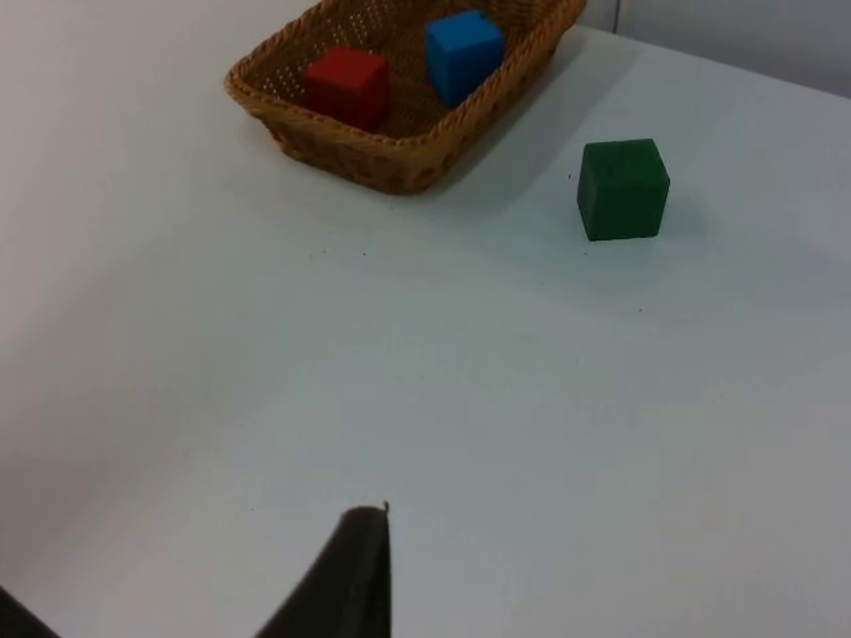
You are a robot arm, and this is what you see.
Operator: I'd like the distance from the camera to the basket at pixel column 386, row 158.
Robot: 578 mm.
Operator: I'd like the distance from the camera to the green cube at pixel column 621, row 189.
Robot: 543 mm.
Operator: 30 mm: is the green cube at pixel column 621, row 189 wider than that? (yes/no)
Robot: Yes.
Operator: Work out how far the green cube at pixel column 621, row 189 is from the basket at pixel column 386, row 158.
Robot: 165 mm.
